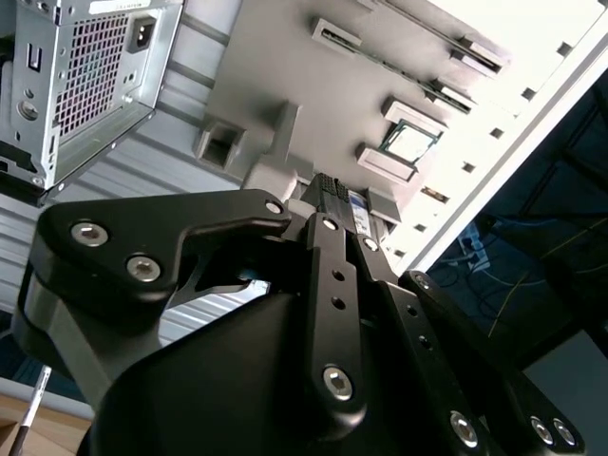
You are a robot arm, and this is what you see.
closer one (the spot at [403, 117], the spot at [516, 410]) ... spot at [516, 410]
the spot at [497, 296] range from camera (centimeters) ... 150
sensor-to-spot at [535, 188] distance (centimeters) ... 122
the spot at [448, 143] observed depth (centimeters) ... 35
